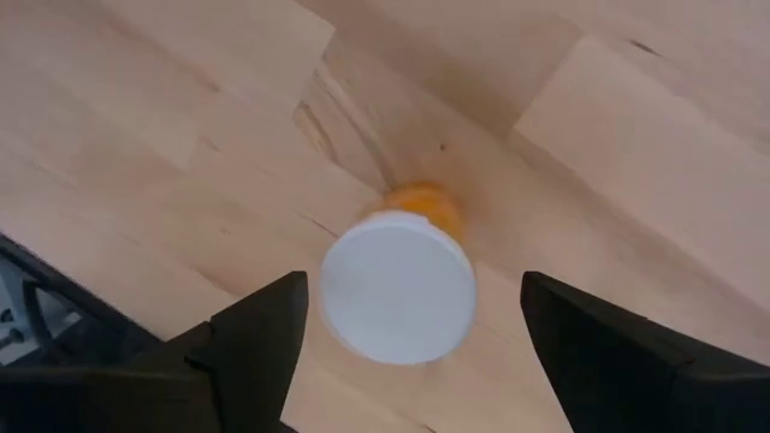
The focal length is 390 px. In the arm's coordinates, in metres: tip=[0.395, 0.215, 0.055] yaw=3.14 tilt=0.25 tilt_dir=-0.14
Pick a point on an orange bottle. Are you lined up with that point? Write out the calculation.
Orange bottle: pixel (397, 286)
Where the gripper would land: (419, 286)
Error right in the image ~ -0.005 m
Error up in the image ~ 0.002 m
Image right, in the arm's axes = (cos(yaw), sin(yaw)) = (cos(3.14), sin(3.14)) = (-1.000, 0.002)
Image up, in the arm's axes = (-sin(yaw), cos(yaw)) = (-0.002, -1.000)
Move = error right * image right + error up * image up = -0.005 * (-1.000, 0.002) + 0.002 * (-0.002, -1.000) = (0.005, -0.002) m
Goal = tip + move = (0.395, 0.215) + (0.005, -0.002) = (0.400, 0.213) m
Length of the move = sqrt(0.005**2 + (-0.002)**2) = 0.005 m
Lined up (within 0.02 m)? 0.005 < 0.02, so yes
